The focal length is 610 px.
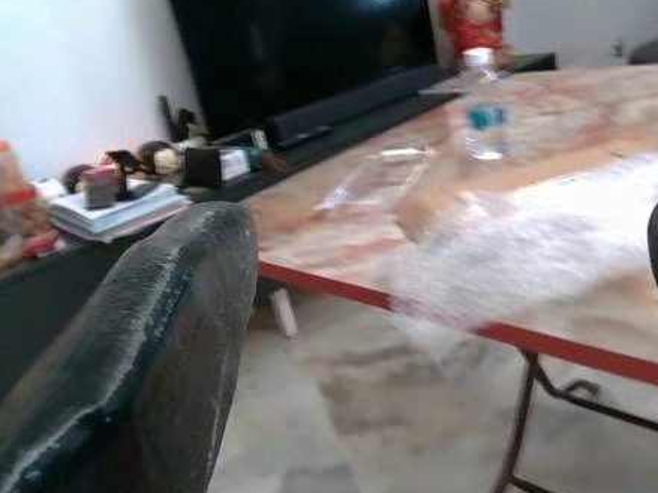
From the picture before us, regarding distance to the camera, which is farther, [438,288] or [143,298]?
[438,288]

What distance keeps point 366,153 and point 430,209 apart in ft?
1.106

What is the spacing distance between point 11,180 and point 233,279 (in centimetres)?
150.2

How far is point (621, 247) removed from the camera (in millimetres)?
401

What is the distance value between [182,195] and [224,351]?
4.513 ft

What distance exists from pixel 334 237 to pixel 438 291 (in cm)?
18.1

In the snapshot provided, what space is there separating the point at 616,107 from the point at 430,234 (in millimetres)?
491

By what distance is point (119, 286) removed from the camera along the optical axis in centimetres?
6.9

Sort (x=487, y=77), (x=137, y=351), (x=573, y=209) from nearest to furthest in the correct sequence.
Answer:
(x=137, y=351), (x=573, y=209), (x=487, y=77)

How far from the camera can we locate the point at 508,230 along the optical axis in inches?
17.86

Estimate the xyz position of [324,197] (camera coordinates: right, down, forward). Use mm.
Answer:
(-5, -60, 749)

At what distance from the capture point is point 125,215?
1.349 metres

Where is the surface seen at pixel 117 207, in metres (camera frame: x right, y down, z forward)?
(-0.455, -0.084, 1.362)

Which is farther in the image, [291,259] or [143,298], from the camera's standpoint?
[291,259]

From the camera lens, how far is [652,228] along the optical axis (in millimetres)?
97

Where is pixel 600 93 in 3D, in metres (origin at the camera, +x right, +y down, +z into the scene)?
(0.427, -0.241, 0.928)

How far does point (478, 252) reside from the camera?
0.456 metres

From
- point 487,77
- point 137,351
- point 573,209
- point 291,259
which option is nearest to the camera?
point 137,351

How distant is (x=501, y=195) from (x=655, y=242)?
43.3cm

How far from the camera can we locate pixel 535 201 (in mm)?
475

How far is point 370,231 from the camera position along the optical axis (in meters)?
0.610

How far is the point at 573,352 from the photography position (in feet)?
1.229

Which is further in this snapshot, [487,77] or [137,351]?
[487,77]
